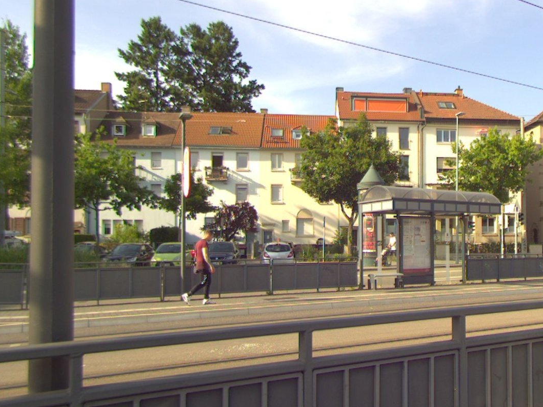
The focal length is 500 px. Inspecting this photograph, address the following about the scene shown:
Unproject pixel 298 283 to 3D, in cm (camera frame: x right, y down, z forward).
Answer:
(80, 220, 1447)

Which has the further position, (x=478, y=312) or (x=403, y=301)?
(x=403, y=301)

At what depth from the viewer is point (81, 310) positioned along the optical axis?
1039 centimetres

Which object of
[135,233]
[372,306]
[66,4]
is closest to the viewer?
[66,4]

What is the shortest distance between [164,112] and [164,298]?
144 feet

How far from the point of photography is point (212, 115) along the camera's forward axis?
5324 centimetres

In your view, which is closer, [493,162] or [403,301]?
[403,301]

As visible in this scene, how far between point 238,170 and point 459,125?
868 inches

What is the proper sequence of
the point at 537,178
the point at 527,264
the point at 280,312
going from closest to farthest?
the point at 280,312 < the point at 527,264 < the point at 537,178

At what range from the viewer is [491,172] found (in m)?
37.3

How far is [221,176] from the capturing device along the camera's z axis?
49.0 metres

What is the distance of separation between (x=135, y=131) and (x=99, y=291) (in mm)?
40029

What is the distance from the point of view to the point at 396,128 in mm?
52488

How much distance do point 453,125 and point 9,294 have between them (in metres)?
44.2

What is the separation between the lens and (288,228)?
48678 millimetres

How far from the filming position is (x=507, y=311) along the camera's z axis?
31.9ft

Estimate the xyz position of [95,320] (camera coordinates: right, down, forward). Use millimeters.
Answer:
(-3174, 2077, 9916)

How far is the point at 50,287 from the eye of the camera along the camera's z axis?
40.7 feet

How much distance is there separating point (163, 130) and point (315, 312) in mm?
43060

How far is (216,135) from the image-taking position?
49.9 metres

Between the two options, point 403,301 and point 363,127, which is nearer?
point 403,301

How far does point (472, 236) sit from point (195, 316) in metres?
40.5

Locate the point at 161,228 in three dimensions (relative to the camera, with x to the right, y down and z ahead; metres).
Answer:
(-8.72, 2.04, 43.32)
